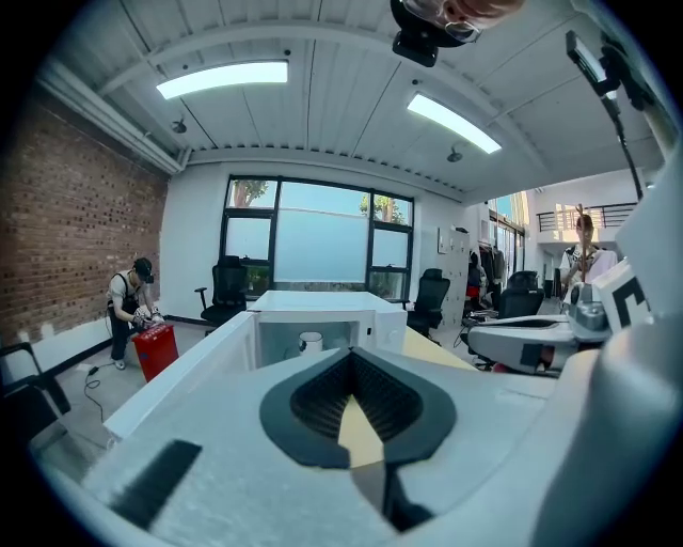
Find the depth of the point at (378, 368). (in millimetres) Approximately 84 millimetres.
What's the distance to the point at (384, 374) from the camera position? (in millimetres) 79 millimetres from the camera.
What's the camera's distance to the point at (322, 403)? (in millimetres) About 79 millimetres from the camera.
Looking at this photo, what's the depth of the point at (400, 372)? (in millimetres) Estimated at 77 millimetres.
